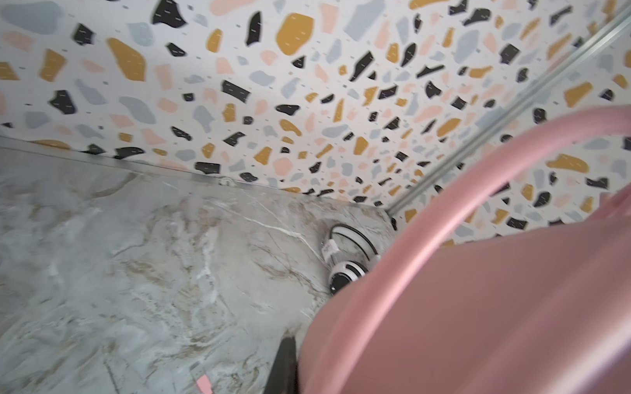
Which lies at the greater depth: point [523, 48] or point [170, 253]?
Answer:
point [523, 48]
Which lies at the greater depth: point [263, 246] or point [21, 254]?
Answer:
point [263, 246]
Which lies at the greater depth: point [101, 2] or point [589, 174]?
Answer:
point [589, 174]
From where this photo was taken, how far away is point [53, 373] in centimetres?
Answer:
29.3 centimetres from the camera.
